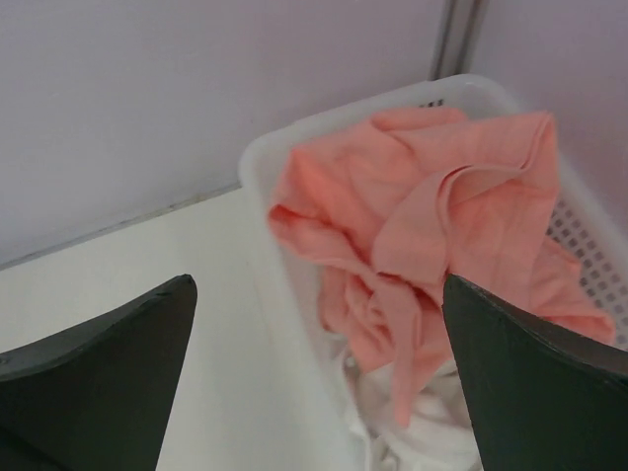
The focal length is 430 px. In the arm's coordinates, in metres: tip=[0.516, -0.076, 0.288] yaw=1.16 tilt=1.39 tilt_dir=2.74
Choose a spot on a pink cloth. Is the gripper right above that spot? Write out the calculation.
Pink cloth: pixel (415, 195)
Where the gripper would land: (338, 379)
Error right in the image ≈ 0.059 m
Error up in the image ≈ 0.113 m
Image right, in the arm's axes = (cos(yaw), sin(yaw)) = (cos(1.16), sin(1.16)) = (0.399, 0.917)
Image up, in the arm's axes = (-sin(yaw), cos(yaw)) = (-0.917, 0.399)
Move = error right × image right + error up × image up = 0.059 × (0.399, 0.917) + 0.113 × (-0.917, 0.399) = (-0.080, 0.099) m
Target = tip + move = (0.516, -0.076) + (-0.080, 0.099) = (0.436, 0.023) m
Length of the move = √((-0.080)² + 0.099²) = 0.127 m
Lined up (within 0.02 m)? 0.127 ≥ 0.02, so no
